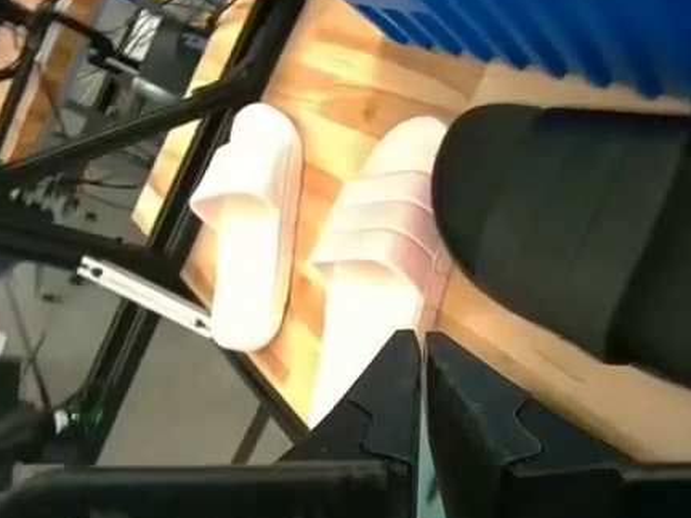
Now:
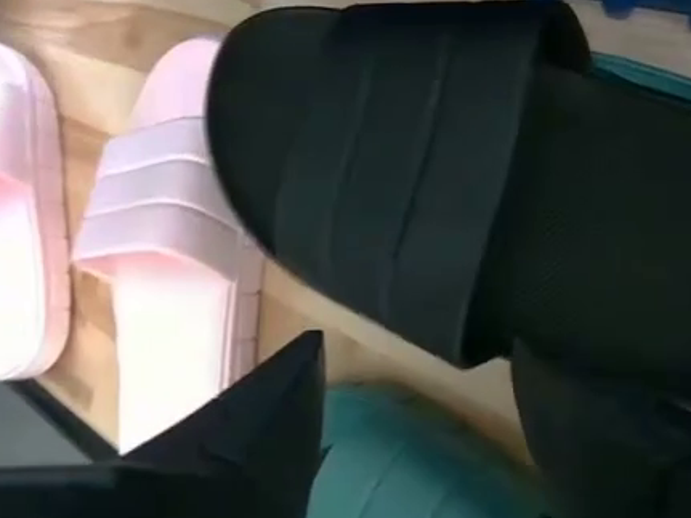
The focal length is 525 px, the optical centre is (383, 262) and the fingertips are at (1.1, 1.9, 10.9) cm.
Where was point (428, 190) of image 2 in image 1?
[594, 237]
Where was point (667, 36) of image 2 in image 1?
out of view
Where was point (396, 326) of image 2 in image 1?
[556, 329]
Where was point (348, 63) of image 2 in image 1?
[546, 146]
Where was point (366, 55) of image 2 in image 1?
[559, 142]
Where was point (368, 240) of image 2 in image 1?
[546, 266]
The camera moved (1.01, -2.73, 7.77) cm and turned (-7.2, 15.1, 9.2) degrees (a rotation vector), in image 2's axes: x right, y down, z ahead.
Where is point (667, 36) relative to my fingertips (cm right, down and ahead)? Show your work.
In image 1: out of view, so can't triangulate
Depth by eye ≈ 19.9 cm
Right of the camera ≈ 10.9 cm
Down from the camera ≈ -8.7 cm
Offset = (right, down, depth) − fingertips = (10.9, -8.7, 19.9) − (1.1, 1.9, 10.9) = (9.8, -10.6, 9.0) cm
Would closing now pinch that exact spot? no
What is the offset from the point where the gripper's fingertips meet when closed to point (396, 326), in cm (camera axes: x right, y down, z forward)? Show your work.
In image 1: (556, 329)
Lens distortion: small
Without the rotation = (556, 329) rotated by (7.2, -15.1, -9.2) degrees = (414, 245)
Parallax in y = 245 − 326 = -81 px
Pixels from centre = 245 − 262 = -17 px
Depth = (focal length × move down − pixels from centre × move ahead) / parallax = (525 × (-2.73) − (-17) × 7.77) / (-81) = (-1433.25 − (-132.09)) / (-81) = -1301.16 / (-81) = 16.1 cm
Right of the camera = (x − centre x) × depth / focal length = (396 − 383) × 16.1 / 525 = 0.4 cm
Down from the camera = (y − centre y) × depth / focal length = (326 − 262) × 16.1 / 525 = 2.0 cm
Offset = (right, down, depth) − fingertips = (0.4, 2.0, 16.1) − (1.1, 1.9, 10.9) = (-0.7, 0.1, 5.2) cm
Would closing now pinch that exact spot? no
